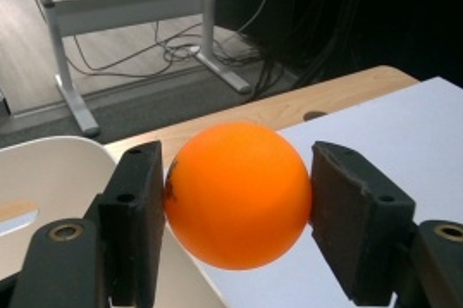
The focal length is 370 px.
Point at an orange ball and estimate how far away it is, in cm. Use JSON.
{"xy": [236, 181], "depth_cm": 10.5}
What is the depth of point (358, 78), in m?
0.671
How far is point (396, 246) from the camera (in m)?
0.083
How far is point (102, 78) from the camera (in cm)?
193.6
